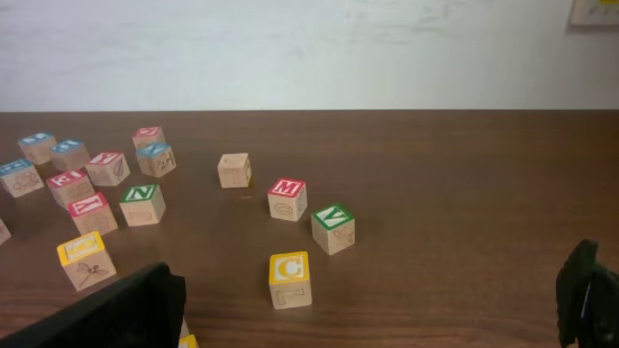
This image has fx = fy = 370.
Question: An arrow in the image starts at the block located at (291, 293) and ends at the wooden cube located at (87, 263). Ignoring vertical movement, which way does it point, right or left? Format: JSON
Answer: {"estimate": "left"}

Question: Which side of the wooden cube located at (87, 263) would you tap to send it away from the middle of the picture, left or right? Format: JSON
Answer: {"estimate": "right"}

